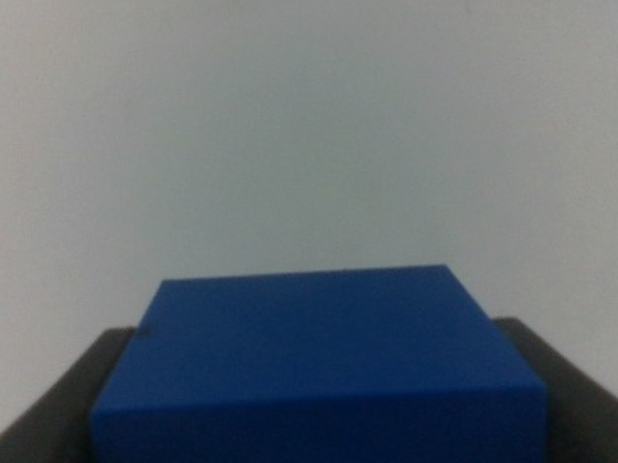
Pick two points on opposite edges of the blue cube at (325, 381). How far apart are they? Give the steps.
Physical span ≈ 5.6 cm
Edges: (108, 381), (541, 381)
Span in the image = 541 − 108 = 433 px
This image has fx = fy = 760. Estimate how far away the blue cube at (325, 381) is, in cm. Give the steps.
Distance = focal length × physical span / span in the image = 760 × 5.6 / 433 = 9.8 cm
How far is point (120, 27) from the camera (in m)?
0.22
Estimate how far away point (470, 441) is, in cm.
10.0
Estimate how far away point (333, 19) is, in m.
0.22
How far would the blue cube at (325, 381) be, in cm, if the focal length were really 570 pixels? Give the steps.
Distance = focal length × physical span / span in the image = 570 × 5.6 / 433 = 7.4 cm
